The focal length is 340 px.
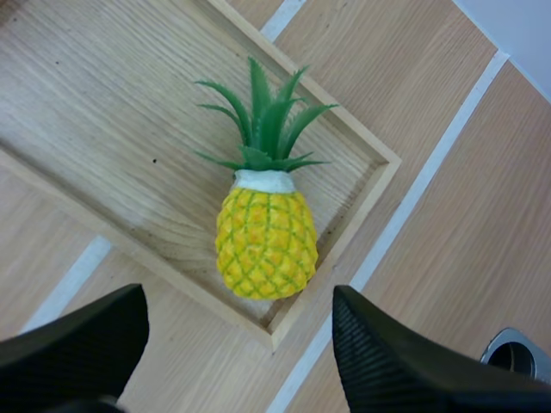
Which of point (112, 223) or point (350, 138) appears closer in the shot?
point (112, 223)

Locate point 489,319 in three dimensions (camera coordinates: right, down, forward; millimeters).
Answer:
(184, 96, 287)

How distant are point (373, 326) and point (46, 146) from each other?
209 mm

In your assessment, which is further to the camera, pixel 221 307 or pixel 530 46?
pixel 530 46

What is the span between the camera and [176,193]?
215 millimetres

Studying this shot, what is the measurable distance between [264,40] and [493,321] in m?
0.29

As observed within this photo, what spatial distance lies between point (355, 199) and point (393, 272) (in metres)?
0.07

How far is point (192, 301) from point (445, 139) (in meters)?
0.24

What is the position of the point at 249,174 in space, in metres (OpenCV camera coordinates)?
(-0.015, -0.019, 0.181)

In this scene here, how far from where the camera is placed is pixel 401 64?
26.6 cm

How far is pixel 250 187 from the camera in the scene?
18.1 cm

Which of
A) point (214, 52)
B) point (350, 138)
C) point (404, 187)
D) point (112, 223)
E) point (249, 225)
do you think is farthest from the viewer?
point (404, 187)

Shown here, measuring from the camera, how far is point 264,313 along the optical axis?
9.00 inches

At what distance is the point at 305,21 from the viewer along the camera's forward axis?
24.6cm

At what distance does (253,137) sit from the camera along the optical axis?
18.2 centimetres

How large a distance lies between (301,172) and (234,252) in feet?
0.28

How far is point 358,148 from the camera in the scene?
24.6 centimetres

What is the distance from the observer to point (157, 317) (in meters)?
0.22

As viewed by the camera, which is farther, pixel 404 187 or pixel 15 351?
pixel 404 187

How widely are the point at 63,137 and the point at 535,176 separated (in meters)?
0.38

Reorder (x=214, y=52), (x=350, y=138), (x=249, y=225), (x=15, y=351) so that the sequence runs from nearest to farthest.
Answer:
(x=15, y=351) < (x=249, y=225) < (x=214, y=52) < (x=350, y=138)

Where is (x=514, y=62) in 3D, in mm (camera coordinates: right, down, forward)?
(209, -130, 291)

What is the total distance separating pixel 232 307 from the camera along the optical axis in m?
0.21
